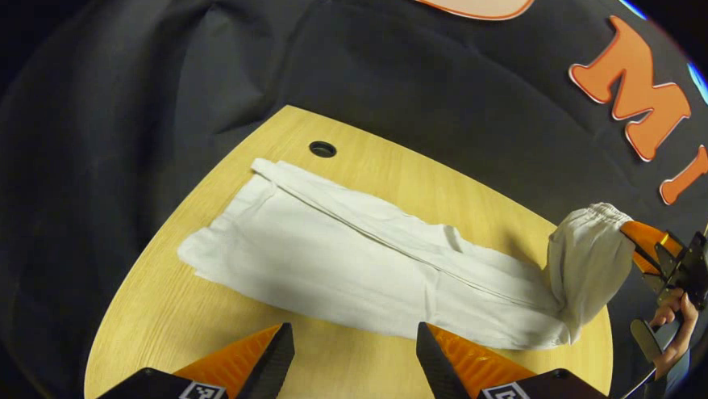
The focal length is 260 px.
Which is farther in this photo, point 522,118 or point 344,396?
point 522,118

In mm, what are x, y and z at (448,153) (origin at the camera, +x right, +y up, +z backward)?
(235, 135, -606)

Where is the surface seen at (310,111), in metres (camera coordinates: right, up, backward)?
(-0.111, 0.254, -0.616)

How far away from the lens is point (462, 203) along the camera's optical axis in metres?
0.560

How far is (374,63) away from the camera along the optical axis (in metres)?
0.477

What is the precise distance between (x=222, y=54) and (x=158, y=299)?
529 mm

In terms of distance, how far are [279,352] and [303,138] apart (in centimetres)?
50.0

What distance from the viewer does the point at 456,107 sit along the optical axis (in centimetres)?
50.1

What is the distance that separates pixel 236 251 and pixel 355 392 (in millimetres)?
246

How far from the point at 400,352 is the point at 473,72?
56.6cm

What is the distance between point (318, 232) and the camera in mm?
375

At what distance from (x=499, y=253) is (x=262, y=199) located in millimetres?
476

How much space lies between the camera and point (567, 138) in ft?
1.456

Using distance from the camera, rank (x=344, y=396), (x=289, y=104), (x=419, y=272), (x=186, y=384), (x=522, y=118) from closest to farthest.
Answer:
(x=186, y=384), (x=344, y=396), (x=419, y=272), (x=522, y=118), (x=289, y=104)

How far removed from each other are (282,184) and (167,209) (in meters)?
0.441

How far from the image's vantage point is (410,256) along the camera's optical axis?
1.296 ft

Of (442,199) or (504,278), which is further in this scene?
(442,199)

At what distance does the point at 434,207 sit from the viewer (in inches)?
20.22

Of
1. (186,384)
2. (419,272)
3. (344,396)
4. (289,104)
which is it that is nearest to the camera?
(186,384)

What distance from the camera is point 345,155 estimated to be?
1.774 ft

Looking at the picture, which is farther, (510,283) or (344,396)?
(510,283)

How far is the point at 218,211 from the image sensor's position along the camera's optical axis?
13.44 inches

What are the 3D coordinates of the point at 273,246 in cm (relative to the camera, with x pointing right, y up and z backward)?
(-10.9, -7.1, -33.1)
